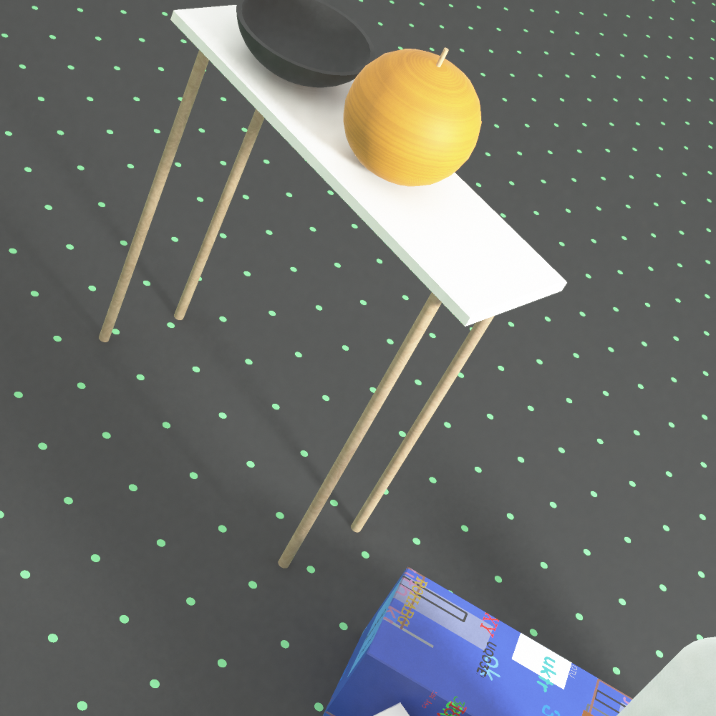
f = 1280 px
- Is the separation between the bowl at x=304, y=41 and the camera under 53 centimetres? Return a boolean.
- False
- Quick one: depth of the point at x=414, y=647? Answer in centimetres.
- Roughly 70.0 centimetres.
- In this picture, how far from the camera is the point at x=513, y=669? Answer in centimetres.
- Around 71.7 centimetres.
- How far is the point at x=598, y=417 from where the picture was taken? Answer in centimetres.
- It's about 102.6 centimetres away.
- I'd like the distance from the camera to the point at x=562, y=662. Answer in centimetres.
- The camera is 73.4 centimetres from the point at x=562, y=662.
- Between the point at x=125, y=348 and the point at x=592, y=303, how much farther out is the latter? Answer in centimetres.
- Just about 26.2 centimetres.
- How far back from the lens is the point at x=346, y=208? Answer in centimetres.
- 109.8 centimetres.
